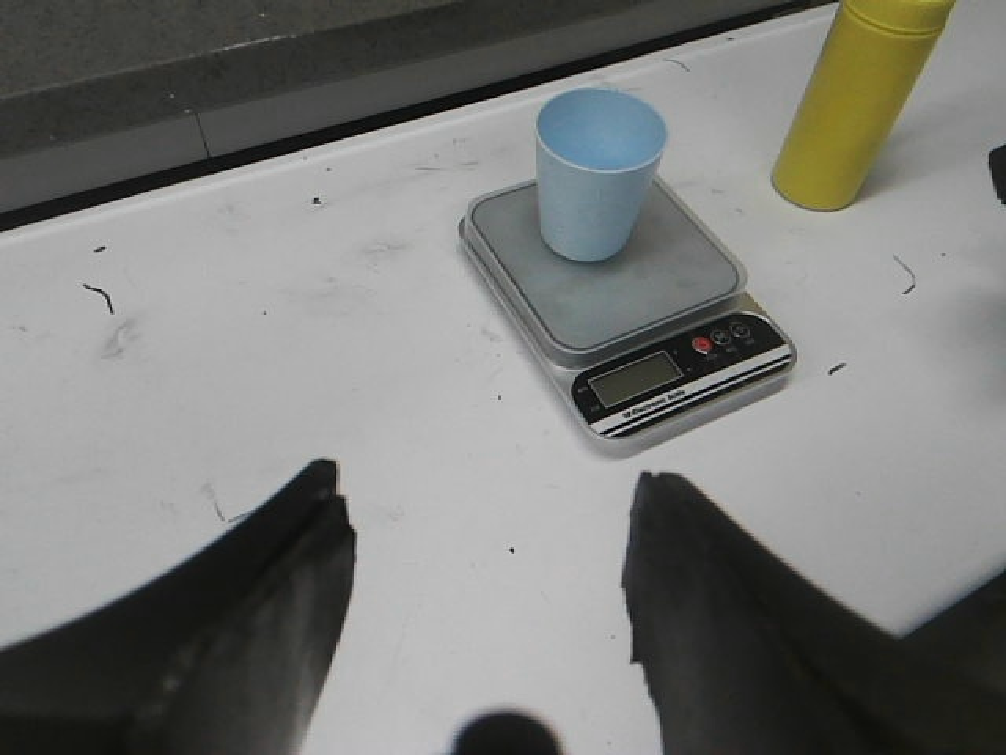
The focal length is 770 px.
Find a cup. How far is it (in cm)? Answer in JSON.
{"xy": [602, 140], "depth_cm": 47.4}
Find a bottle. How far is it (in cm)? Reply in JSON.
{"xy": [877, 43], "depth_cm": 47.4}
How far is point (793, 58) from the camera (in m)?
0.711
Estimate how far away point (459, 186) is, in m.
0.583
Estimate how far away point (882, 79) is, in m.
0.489
